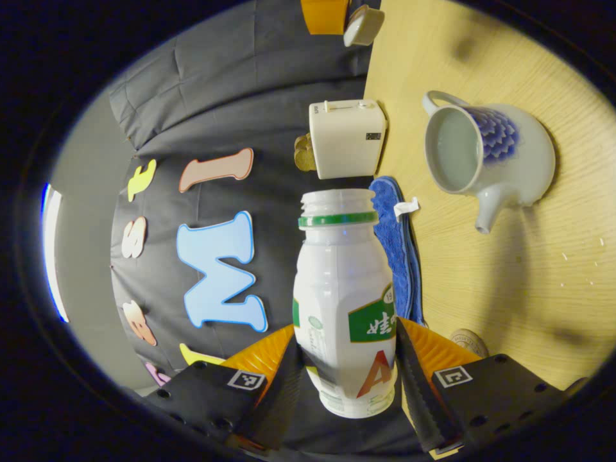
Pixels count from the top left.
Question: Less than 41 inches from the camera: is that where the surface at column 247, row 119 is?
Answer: yes

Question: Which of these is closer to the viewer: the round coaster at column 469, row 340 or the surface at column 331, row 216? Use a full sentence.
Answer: Measured from the camera, the closer of the round coaster at column 469, row 340 and the surface at column 331, row 216 is the surface at column 331, row 216.

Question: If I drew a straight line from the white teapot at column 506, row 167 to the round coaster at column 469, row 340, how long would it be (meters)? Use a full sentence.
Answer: The estimated distance from the round coaster at column 469, row 340 to the white teapot at column 506, row 167 is 0.238 meters.

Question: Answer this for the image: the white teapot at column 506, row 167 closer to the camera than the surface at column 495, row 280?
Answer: yes

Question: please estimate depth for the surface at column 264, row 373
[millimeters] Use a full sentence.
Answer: Seen from the camera, the surface at column 264, row 373 lies at a depth of 75 millimeters.

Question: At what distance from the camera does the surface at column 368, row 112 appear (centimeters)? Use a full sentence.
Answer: Measured from the camera, the surface at column 368, row 112 is 37.1 centimeters away.

